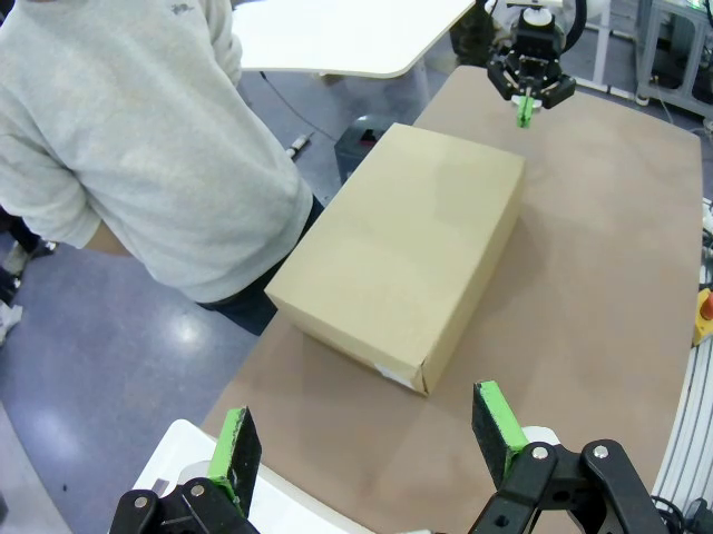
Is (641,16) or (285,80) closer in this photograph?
(641,16)

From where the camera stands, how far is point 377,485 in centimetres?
45.5

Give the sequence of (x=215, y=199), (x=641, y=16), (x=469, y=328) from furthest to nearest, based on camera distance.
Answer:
(x=641, y=16), (x=215, y=199), (x=469, y=328)

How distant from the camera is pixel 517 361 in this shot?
49.7 cm

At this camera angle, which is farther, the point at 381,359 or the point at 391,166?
the point at 391,166

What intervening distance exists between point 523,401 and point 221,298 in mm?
570

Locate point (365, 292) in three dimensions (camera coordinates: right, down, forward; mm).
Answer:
(10, 21, 462)

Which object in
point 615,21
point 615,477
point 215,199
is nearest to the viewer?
point 615,477

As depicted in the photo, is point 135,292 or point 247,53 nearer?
point 247,53

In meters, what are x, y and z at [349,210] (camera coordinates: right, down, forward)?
(-0.010, -0.083, 0.532)

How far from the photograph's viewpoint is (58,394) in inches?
70.03

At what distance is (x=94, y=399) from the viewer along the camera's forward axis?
1.714 metres

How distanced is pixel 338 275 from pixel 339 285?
0.044ft

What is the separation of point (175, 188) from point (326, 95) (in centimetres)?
221.3

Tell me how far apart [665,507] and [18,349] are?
127.71 inches

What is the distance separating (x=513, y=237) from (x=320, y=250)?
0.302m

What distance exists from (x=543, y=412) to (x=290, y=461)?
334 millimetres

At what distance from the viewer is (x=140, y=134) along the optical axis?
18.01 inches

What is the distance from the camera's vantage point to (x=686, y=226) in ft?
1.723

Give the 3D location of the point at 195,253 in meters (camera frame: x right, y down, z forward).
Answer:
(-0.267, -0.034, 0.635)

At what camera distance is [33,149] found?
0.378m

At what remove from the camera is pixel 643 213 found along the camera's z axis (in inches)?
22.02

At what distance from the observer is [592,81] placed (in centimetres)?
196.1
